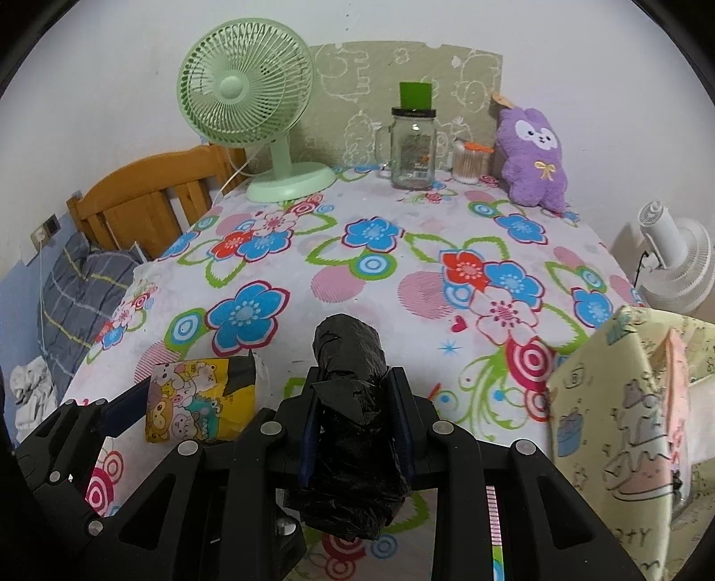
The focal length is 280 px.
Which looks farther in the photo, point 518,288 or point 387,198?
point 387,198

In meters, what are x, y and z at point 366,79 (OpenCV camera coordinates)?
(0.022, -0.446, 0.404)

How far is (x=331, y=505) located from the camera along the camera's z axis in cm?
8.4

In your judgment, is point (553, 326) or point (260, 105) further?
point (260, 105)

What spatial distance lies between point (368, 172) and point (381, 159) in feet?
0.20

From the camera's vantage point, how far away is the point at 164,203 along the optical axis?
0.63m

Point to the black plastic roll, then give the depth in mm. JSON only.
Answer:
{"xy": [353, 402], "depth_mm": 97}

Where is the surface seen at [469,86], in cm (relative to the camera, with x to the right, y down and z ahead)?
(22.3, -43.2, 37.5)

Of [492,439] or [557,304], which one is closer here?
[492,439]

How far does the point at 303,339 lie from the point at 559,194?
1.579 ft

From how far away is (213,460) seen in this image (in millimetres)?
66

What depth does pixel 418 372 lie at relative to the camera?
0.640 feet

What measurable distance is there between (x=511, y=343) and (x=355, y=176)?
425mm

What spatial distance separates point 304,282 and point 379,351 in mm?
166

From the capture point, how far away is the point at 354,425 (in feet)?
0.31

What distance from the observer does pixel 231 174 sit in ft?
1.78

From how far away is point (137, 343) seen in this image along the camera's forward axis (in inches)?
9.01

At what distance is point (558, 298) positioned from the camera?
0.772 ft
